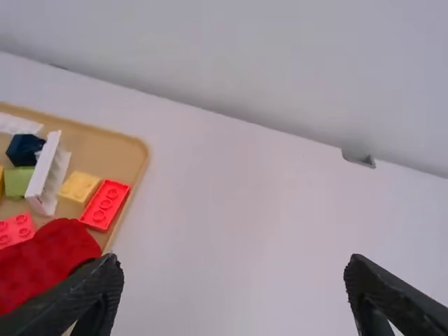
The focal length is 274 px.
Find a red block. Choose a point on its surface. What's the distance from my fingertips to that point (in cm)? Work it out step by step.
Where the fingertips would meet: pixel (231, 269), depth ~ 9.5 cm
Red block: pixel (105, 205), depth ~ 31.6 cm
Forward = object depth - fingertip depth = 31.6 - 9.5 = 22.1 cm
Right of the fingertips ~ -14.4 cm
Down from the fingertips ~ 0.6 cm
Total distance = sqrt(forward**2 + right**2 + down**2) = sqrt(22.1**2 + (-14.4)**2 + 0.6**2) = 26.4 cm
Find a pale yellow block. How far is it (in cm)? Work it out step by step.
Position in the image: (80, 188)
Edges: (70, 199), (88, 173)
Apparent span = sqrt((88 - 70)**2 + (199 - 173)**2) = 32 px
Physical span ~ 3.7 cm
Distance from the camera = focal length * physical span / apparent span = 274 * 3.7 / 32 = 31.7 cm
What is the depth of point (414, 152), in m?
0.530
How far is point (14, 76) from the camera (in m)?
0.433
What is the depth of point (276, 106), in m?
0.496
